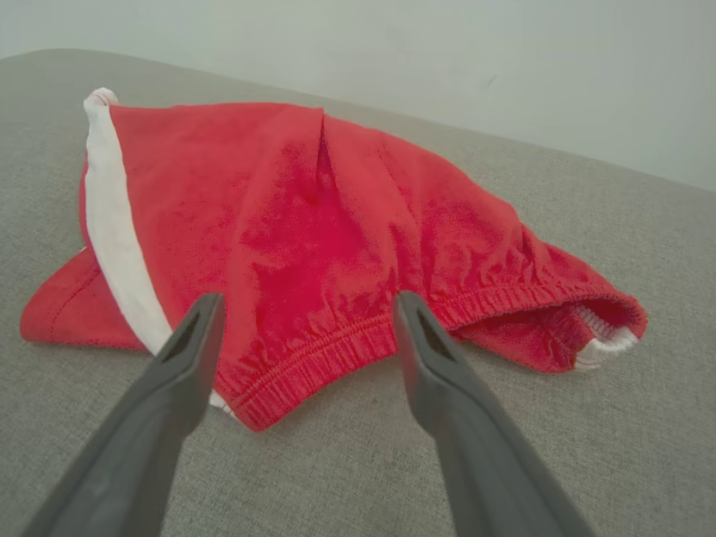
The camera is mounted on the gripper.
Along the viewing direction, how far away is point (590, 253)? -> 26.7 centimeters
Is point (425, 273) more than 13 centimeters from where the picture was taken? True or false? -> true
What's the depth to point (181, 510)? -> 14.5 centimeters
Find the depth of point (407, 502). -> 15.8 centimeters
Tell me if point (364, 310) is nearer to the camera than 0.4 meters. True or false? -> true
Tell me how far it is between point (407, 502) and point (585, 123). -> 49.1 centimeters
